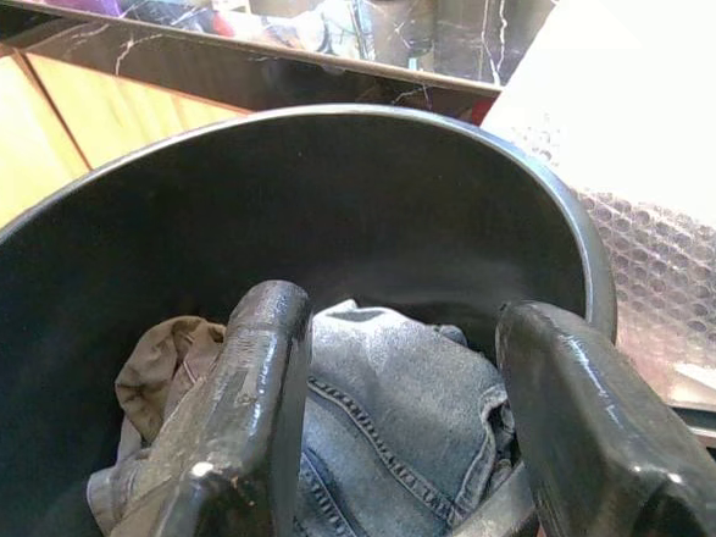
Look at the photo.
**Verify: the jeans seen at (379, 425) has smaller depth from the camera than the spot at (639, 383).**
No.

